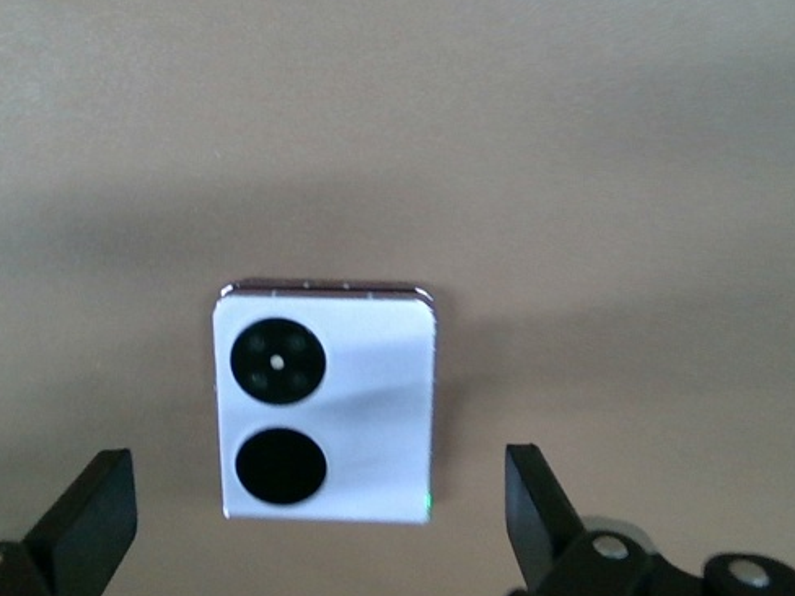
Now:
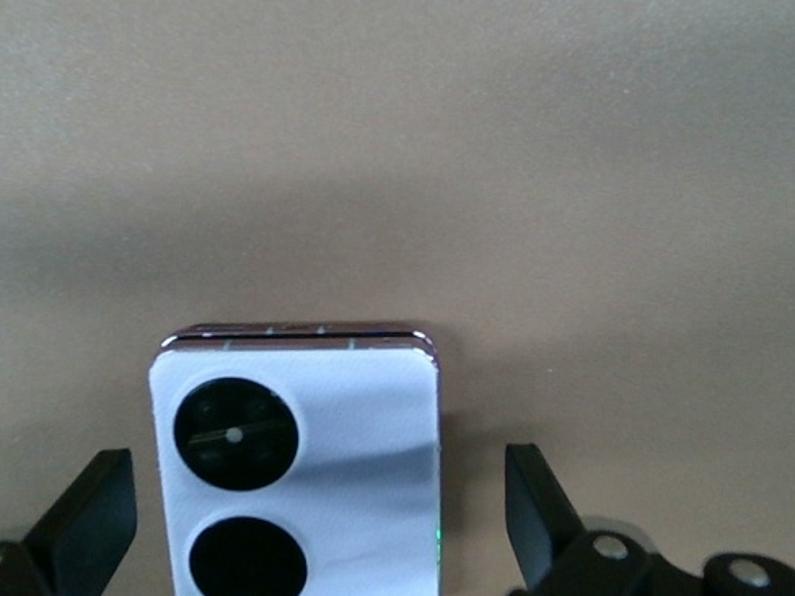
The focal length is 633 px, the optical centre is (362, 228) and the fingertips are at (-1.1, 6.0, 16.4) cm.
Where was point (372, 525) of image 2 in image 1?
[378, 438]
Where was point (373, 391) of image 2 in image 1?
[385, 333]
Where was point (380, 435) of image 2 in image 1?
[388, 368]
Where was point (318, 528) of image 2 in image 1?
[337, 438]
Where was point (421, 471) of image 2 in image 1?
[417, 399]
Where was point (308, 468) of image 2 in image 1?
[331, 391]
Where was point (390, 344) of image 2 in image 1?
[399, 297]
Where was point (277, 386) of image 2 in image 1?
[312, 325]
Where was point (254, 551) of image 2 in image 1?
[286, 454]
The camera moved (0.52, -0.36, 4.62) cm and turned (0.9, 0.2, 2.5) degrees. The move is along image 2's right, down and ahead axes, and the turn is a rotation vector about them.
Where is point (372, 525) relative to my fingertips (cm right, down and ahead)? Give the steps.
In image 1: (378, 438)
Lens distortion: small
Corrected for the turn = (378, 438) rotated by (-0.9, -0.2, -2.5) degrees = (385, 448)
Parallax in y = 448 - 525 = -77 px
Pixels from centre = 448 - 228 = 220 px
Depth = (focal length * move down - pixels from centre * move ahead) / parallax = (633 * (-0.36) - 220 * 4.62) / (-77) = (-227.88 - 1016.4) / (-77) = -1244.28 / (-77) = 16.2 cm
Right of the camera = (x - centre x) * depth / focal length = (372 - 362) * 16.2 / 633 = 0.3 cm
Down from the camera = (y - centre y) * depth / focal length = (525 - 228) * 16.2 / 633 = 7.6 cm
From the fingertips = (right, down, depth) - fingertips = (0.3, 7.6, 16.2) - (-1.1, 6.0, 16.4) = (1.4, 1.6, -0.2) cm
Between the fingers? maybe
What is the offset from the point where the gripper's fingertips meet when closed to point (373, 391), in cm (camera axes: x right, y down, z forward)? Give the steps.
In image 1: (385, 333)
Lens distortion: small
Corrected for the turn = (385, 333) rotated by (-0.9, -0.2, -2.5) degrees = (388, 342)
Parallax in y = 342 - 391 = -49 px
Pixels from centre = 342 - 228 = 114 px
Depth = (focal length * move down - pixels from centre * move ahead) / parallax = (633 * (-0.36) - 114 * 4.62) / (-49) = (-227.88 - 526.68) / (-49) = -754.56 / (-49) = 15.4 cm
Right of the camera = (x - centre x) * depth / focal length = (373 - 362) * 15.4 / 633 = 0.3 cm
Down from the camera = (y - centre y) * depth / focal length = (391 - 228) * 15.4 / 633 = 4.0 cm
From the fingertips = (right, down, depth) - fingertips = (0.3, 4.0, 15.4) - (-1.1, 6.0, 16.4) = (1.4, -2.0, -1.0) cm
Between the fingers? no
